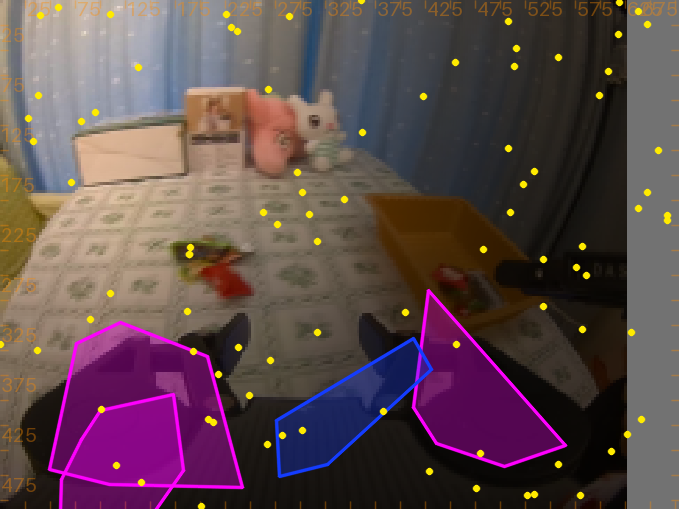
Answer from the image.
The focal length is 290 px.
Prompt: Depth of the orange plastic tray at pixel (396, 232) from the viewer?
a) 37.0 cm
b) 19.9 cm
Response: a)

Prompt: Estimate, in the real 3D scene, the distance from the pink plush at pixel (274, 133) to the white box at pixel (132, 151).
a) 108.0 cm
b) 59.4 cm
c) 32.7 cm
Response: c)

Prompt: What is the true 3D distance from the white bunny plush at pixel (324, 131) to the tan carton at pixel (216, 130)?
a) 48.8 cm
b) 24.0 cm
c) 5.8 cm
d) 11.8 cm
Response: b)

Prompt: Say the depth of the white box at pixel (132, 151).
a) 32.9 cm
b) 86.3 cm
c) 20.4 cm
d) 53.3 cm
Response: d)

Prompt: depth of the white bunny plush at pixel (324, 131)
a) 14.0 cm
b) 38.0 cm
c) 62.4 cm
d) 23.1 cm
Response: c)

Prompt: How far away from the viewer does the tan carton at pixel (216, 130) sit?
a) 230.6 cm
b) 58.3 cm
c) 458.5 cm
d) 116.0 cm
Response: b)

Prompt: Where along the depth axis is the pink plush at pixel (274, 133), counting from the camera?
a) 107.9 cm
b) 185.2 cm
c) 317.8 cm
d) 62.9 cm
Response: d)

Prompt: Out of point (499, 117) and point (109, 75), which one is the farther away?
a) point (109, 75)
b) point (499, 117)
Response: b)

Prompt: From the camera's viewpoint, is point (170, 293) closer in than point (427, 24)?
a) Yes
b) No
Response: a)

